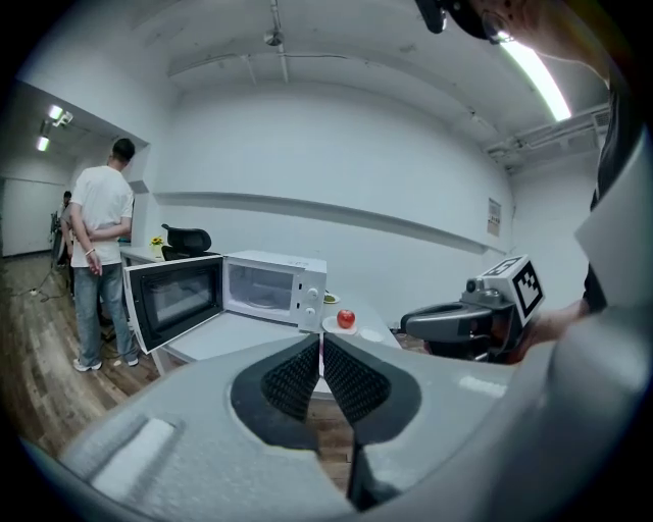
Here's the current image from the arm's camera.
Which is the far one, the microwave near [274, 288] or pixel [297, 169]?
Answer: pixel [297, 169]
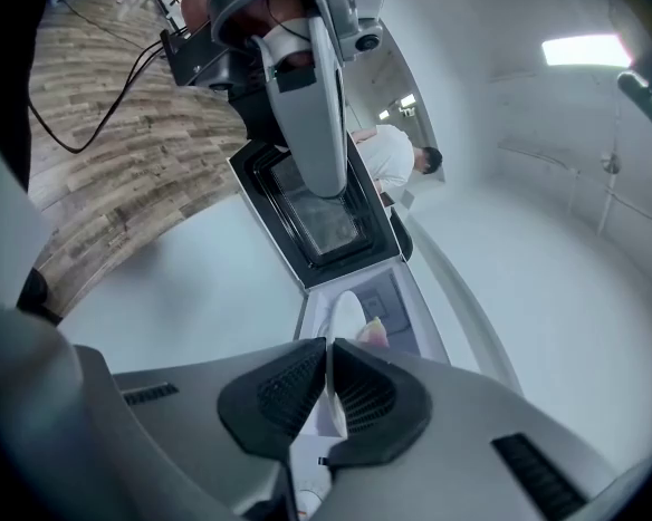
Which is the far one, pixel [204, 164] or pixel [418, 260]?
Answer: pixel [418, 260]
